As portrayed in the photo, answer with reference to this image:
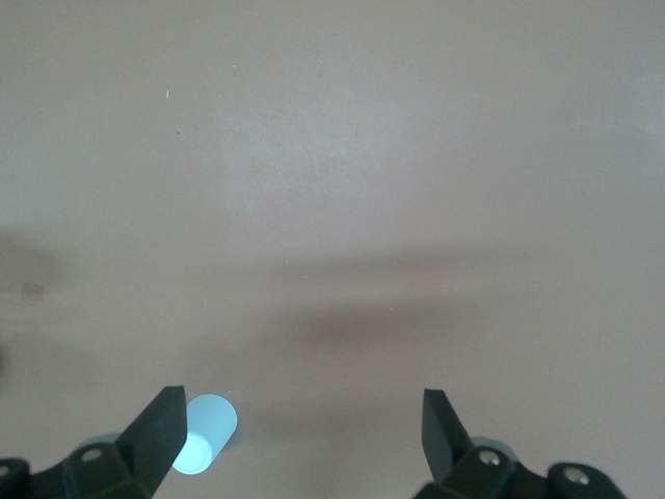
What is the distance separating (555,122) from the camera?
0.507m

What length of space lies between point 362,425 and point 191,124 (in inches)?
18.49

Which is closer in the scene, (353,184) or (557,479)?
(557,479)

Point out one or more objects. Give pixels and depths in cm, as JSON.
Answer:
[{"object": "light blue cup", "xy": [205, 448], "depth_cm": 48.8}]

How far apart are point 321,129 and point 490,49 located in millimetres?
233

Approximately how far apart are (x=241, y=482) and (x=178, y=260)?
33.7cm

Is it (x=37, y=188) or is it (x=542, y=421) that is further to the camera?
(x=542, y=421)

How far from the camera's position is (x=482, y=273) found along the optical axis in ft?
1.756

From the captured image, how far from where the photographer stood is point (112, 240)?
53.7 centimetres

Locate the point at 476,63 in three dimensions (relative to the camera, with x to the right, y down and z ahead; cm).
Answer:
(17.7, -23.4, 49.9)

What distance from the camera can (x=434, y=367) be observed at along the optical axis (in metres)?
0.554

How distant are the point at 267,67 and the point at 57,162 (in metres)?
0.303

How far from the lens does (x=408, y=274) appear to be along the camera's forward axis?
537 mm

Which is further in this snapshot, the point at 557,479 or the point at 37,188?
the point at 37,188

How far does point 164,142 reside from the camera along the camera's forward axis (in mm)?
518

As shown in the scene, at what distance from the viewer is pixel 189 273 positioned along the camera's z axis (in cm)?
54.1

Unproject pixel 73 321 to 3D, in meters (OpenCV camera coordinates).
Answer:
(-0.364, 0.098, 0.553)

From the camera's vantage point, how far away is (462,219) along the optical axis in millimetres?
526
